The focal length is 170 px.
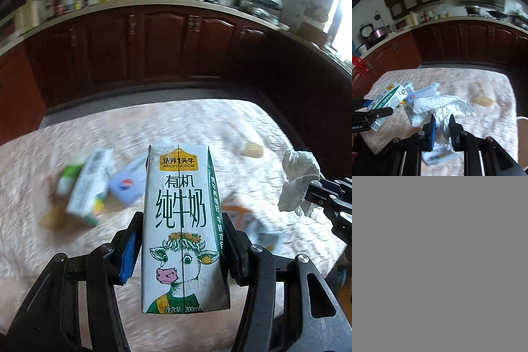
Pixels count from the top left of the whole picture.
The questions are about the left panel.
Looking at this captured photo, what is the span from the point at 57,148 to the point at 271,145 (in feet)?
1.50

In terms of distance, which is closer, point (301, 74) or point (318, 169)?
point (318, 169)

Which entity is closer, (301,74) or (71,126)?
(71,126)

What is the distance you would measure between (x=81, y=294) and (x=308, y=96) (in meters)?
1.59

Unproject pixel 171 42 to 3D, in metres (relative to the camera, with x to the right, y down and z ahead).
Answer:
(-0.042, -0.962, 0.912)

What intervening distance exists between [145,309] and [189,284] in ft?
0.09

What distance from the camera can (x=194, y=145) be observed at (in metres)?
0.12

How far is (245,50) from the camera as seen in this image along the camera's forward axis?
1.05 meters

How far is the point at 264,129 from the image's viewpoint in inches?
13.70

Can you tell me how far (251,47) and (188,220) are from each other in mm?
1617

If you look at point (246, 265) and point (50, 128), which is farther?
point (50, 128)

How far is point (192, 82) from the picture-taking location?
4.214 feet

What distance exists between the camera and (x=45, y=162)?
0.834 feet

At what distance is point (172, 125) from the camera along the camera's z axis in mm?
326

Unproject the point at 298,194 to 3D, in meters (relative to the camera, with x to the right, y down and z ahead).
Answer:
(0.122, 0.018, 0.132)

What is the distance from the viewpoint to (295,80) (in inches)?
37.57

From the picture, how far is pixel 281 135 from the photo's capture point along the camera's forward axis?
337mm

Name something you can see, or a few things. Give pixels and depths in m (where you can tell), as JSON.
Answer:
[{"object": "table", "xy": [21, 190]}, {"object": "upright milk carton", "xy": [183, 217], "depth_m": 0.094}]
